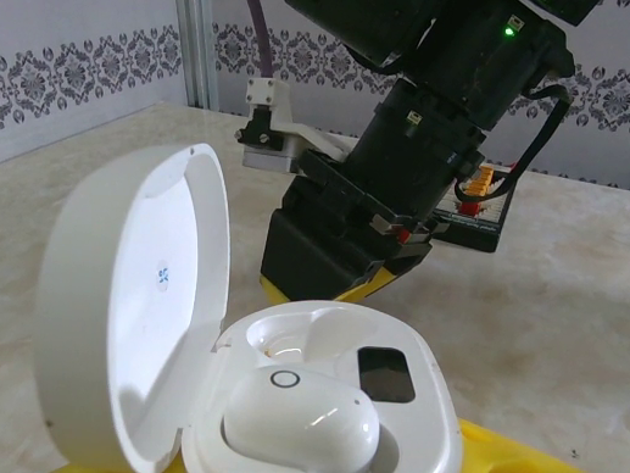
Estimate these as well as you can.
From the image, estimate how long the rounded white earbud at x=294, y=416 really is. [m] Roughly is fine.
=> Around 0.02 meters
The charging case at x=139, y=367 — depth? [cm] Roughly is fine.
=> Around 7 centimeters
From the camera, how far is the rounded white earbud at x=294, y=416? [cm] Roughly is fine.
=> Around 6 centimeters
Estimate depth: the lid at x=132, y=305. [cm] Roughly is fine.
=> Around 7 centimeters
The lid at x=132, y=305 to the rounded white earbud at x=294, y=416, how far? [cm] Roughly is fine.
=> Around 3 centimeters
